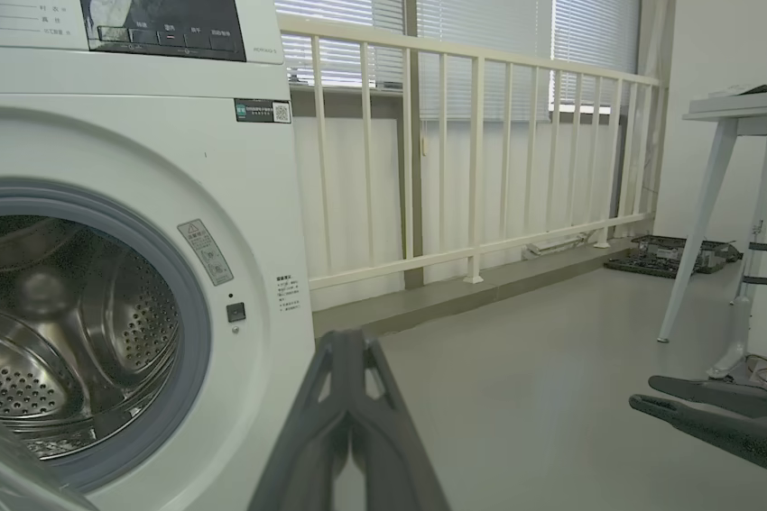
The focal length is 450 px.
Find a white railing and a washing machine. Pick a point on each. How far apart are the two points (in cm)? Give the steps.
White railing: pixel (564, 221), depth ≈ 212.8 cm
Washing machine: pixel (42, 203), depth ≈ 39.0 cm
Difference in the image plane ≈ 127.2 cm
Depth difference = 212.8 − 39.0 = 173.8 cm
Straight-line distance = √(difference in the image plane² + depth difference²) = √(127.2² + 173.8²) = 215.4 cm
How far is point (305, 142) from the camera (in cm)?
144.6
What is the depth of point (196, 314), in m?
0.497
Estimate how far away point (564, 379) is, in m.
1.195
